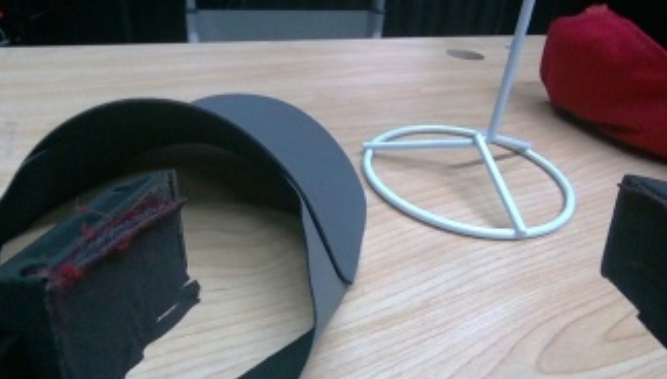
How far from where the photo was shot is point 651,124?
0.321 m

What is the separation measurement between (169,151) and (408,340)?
0.196 m

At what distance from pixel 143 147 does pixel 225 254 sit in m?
0.070

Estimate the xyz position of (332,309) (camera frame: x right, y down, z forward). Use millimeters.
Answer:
(0, 47, 178)

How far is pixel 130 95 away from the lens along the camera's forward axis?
0.366 m

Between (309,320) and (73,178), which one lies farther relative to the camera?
(73,178)

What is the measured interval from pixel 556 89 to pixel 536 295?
24.3 centimetres

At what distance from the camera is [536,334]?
184 millimetres

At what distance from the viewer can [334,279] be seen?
0.606 feet

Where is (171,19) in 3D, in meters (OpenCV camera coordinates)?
(-0.669, -0.706, 1.857)

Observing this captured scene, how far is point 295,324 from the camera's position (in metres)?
0.182

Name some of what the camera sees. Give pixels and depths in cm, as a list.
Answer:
- red cap (659, 101): 31.2 cm

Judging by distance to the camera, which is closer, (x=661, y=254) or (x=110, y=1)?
(x=661, y=254)

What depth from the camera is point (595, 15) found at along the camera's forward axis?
35.1cm

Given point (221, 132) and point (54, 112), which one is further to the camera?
point (54, 112)

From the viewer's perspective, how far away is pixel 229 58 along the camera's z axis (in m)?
0.466

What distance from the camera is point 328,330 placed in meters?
0.180

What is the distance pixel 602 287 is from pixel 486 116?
21.0 centimetres
